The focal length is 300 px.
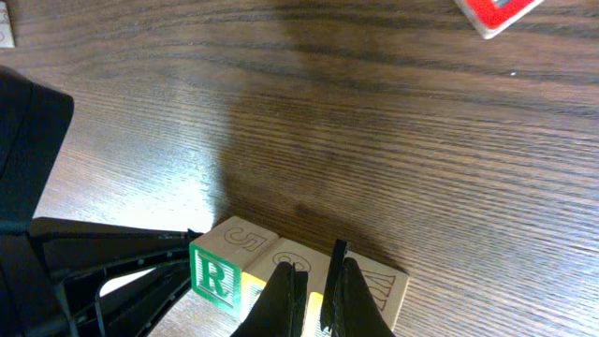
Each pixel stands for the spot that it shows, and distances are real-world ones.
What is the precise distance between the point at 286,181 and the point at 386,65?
0.065 meters

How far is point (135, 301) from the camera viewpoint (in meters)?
0.149

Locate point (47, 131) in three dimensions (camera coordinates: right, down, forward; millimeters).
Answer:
(-67, -10, 81)

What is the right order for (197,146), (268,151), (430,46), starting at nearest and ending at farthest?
(430,46), (268,151), (197,146)

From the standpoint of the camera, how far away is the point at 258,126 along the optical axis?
138 millimetres

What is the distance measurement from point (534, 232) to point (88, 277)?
15.3 centimetres

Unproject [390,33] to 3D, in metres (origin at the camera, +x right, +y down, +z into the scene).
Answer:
(0.031, -0.045, 0.101)

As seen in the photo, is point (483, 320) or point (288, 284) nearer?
point (288, 284)

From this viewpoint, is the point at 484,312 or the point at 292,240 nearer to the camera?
the point at 484,312

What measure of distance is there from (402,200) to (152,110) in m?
0.142

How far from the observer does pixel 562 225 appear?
0.092 metres

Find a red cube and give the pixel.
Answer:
(495, 11)

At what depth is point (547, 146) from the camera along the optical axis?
0.089 metres

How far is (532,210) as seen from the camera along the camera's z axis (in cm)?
9.5

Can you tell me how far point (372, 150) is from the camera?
115 millimetres

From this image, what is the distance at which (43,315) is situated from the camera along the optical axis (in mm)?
84

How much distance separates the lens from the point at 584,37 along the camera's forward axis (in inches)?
3.10

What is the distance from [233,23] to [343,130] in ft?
0.217
